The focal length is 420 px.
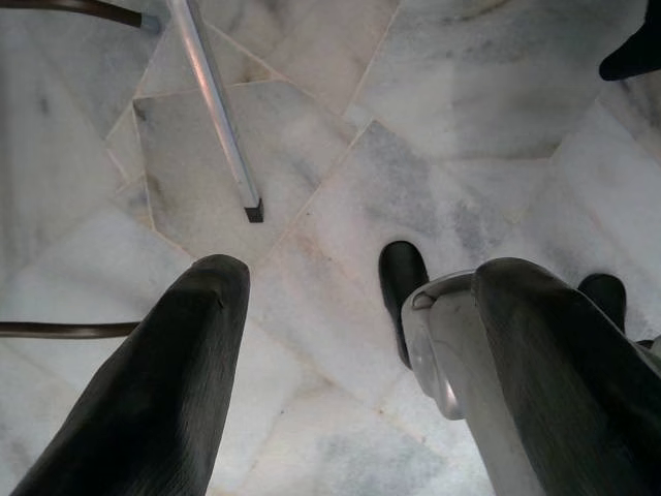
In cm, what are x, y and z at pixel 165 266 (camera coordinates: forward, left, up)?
(63.5, 25.5, -3.2)

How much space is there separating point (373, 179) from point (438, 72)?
7.16 inches

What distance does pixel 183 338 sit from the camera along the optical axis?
65 millimetres

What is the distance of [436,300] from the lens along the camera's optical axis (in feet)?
0.94

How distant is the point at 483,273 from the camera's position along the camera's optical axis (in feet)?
0.32

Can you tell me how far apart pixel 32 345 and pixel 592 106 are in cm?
92.2

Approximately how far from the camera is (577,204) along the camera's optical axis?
1.973 feet

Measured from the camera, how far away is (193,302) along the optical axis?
0.239 feet

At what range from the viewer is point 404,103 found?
0.61m

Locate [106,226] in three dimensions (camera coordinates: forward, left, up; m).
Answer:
(0.639, 0.348, 0.028)

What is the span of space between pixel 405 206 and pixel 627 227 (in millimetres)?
322

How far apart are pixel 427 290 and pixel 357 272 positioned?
31.6 centimetres

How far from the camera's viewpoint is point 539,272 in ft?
0.29

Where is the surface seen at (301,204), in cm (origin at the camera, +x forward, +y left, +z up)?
(62.1, 4.7, 6.2)

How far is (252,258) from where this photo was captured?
62.7 cm

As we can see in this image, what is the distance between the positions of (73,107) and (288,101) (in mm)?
333

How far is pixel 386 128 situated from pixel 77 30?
493 millimetres

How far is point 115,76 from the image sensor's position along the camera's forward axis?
631 mm
